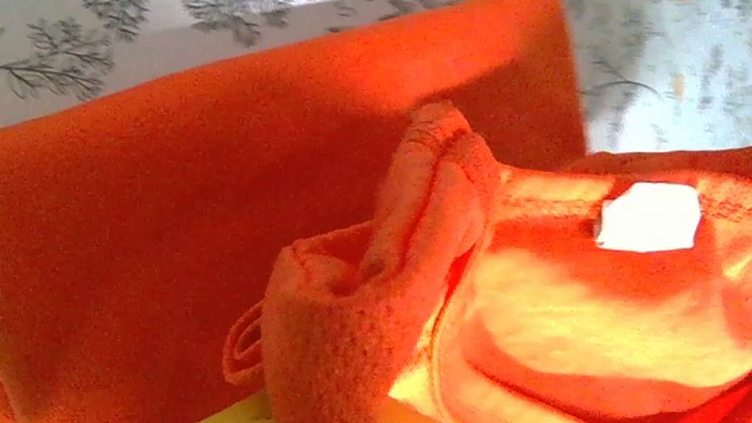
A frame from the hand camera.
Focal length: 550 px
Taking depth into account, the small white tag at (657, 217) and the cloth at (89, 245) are 13.5 centimeters apart.
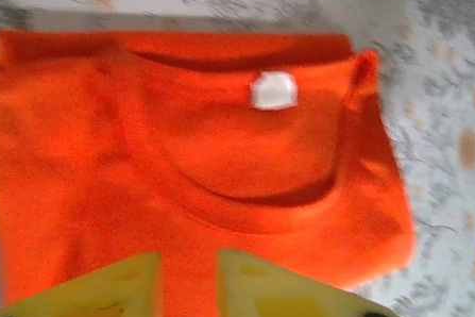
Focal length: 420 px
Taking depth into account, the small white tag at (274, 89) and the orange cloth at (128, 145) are 8.3 centimeters apart.
